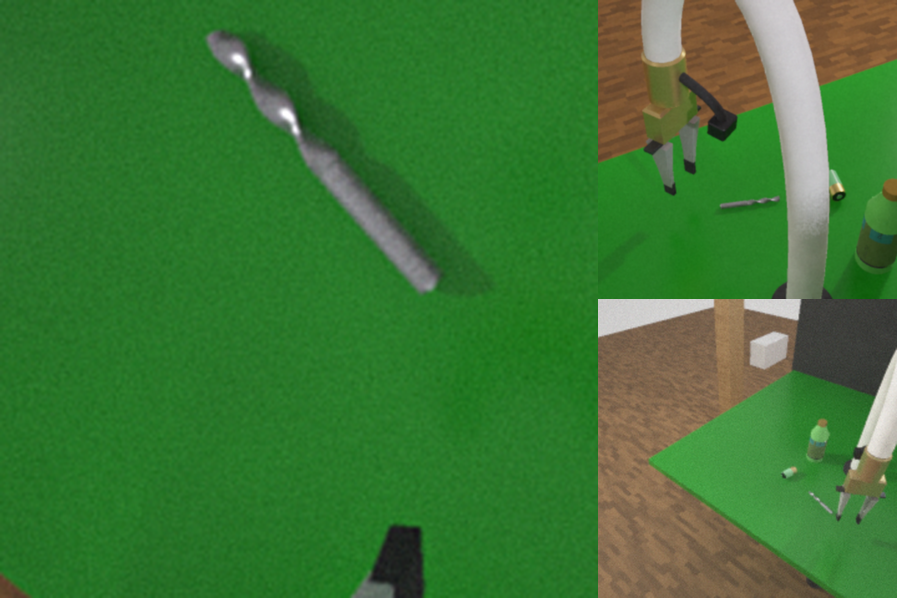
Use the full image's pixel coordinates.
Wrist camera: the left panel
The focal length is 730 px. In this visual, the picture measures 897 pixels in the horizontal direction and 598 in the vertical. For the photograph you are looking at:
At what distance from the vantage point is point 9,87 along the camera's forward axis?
24.7cm

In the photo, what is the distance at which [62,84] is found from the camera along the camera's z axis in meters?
0.24

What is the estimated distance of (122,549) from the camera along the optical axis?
26.0 cm

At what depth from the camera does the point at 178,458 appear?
9.61 inches

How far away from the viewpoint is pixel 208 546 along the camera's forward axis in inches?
9.71
